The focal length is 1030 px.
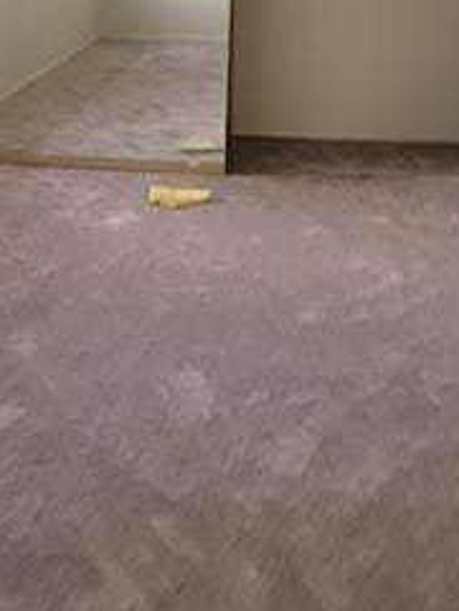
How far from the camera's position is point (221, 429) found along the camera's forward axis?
2.76 metres

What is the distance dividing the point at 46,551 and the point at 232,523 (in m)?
0.42

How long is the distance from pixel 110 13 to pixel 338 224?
3.32m

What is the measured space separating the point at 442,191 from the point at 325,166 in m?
0.67

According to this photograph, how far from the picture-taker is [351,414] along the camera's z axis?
2866 millimetres

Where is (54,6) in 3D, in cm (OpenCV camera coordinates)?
(-113, -193, 646)

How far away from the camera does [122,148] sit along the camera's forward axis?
5387 mm

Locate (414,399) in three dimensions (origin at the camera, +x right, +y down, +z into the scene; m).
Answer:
(0.51, 0.26, 2.96)

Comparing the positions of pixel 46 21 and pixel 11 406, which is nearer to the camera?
pixel 11 406

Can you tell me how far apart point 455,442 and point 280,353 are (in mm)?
656

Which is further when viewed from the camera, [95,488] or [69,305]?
[69,305]

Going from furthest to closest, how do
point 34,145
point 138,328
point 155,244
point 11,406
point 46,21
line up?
point 46,21
point 34,145
point 155,244
point 138,328
point 11,406

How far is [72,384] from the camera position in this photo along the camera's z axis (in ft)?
9.72

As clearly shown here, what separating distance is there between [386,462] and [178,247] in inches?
66.3

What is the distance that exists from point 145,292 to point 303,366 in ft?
2.46

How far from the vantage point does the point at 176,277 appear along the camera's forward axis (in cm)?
377

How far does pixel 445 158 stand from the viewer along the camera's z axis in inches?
216

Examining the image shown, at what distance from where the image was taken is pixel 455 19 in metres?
5.52

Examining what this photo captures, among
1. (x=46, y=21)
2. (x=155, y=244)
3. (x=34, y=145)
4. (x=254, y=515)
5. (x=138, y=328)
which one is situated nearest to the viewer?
(x=254, y=515)

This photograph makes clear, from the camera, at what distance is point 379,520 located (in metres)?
2.41

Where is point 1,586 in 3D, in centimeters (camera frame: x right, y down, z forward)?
(-47, 57, 214)

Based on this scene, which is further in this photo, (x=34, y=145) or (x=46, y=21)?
(x=46, y=21)

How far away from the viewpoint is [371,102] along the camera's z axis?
18.9ft
